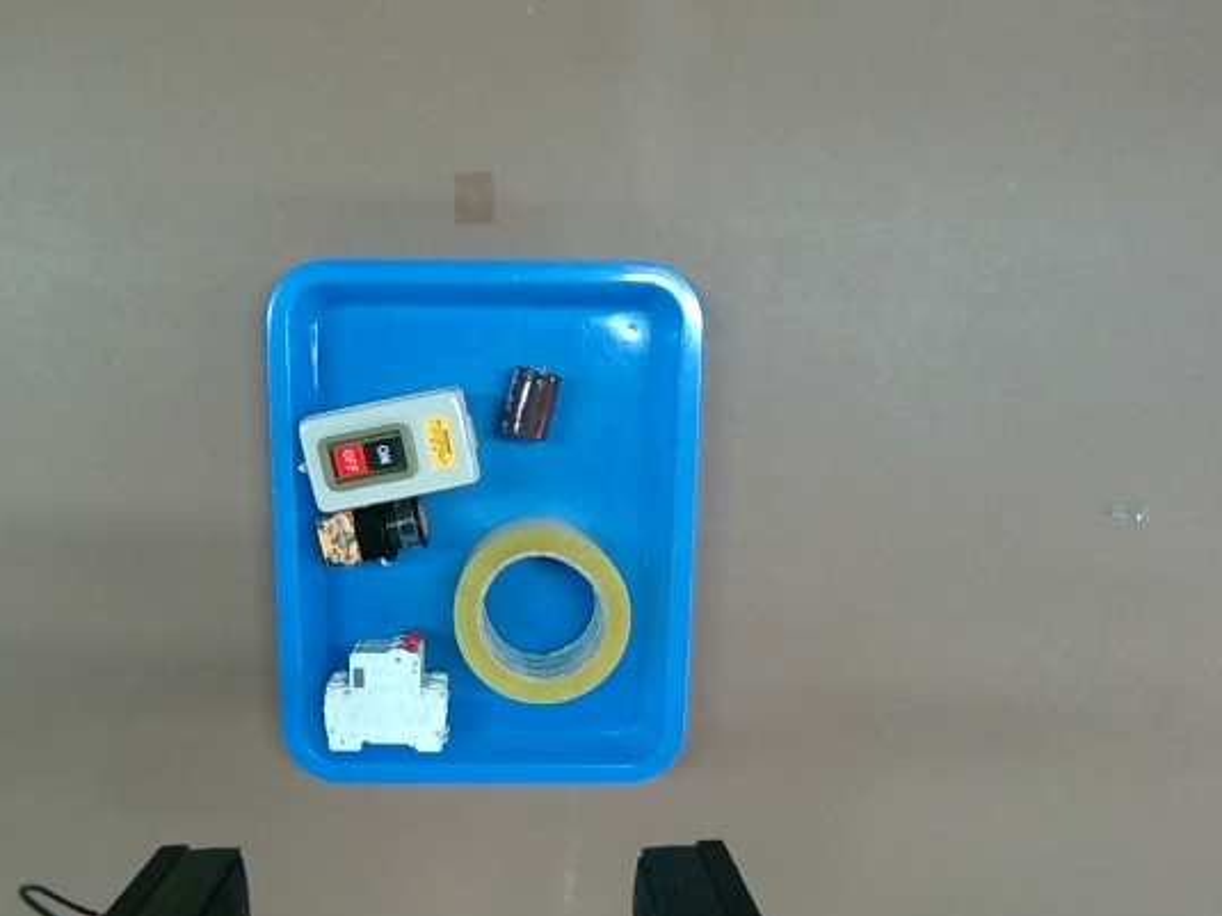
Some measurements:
Comparing the blue tray at (x=362, y=330) with the tape, is it an error to call the blue tray at (x=362, y=330) the smaller one?
(A) yes
(B) no

A

If I'm setting the tape down, will it need more room than the blue tray at (x=362, y=330)?
(A) no
(B) yes

A

Picture a shutter sliding down over the image from the top. Which gets covered first: the tape or the brown capacitor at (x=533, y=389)?
(A) the tape
(B) the brown capacitor

B

